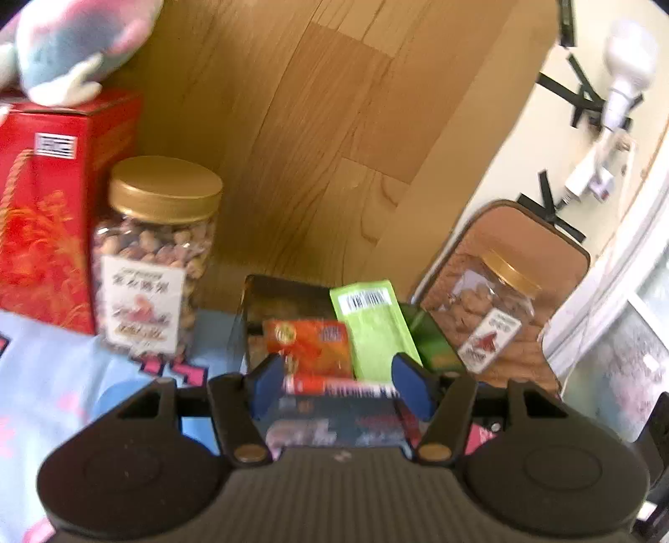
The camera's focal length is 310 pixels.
Could you figure out which of the spot at pixel (503, 114) and the spot at pixel (496, 533) is farther away?
spot at pixel (503, 114)
Which is nearer in depth, the spot at pixel (183, 226) or the spot at pixel (358, 438)?
spot at pixel (183, 226)
From this vantage point, how far off is the spot at pixel (269, 306)? Measure in inches. No need to be exact. Just the number.
10
Am I right that the spot at pixel (248, 252) is closer to the camera than the spot at pixel (185, 337), or not? Reply YES or NO.
NO.
How far are the spot at pixel (503, 114) and the spot at pixel (185, 337) from each other? Measure in inches. No need to be exact. Just the number.
16
If you measured straight from the spot at pixel (183, 226) to the spot at pixel (496, 533) with a ruler, what would you get? Measure in inches. No need to be exact. Just the number.
9
Measure the straight-line distance from the spot at pixel (248, 252) to the spot at pixel (269, 306). Measure in inches. No need to be exact. Just the number.
5
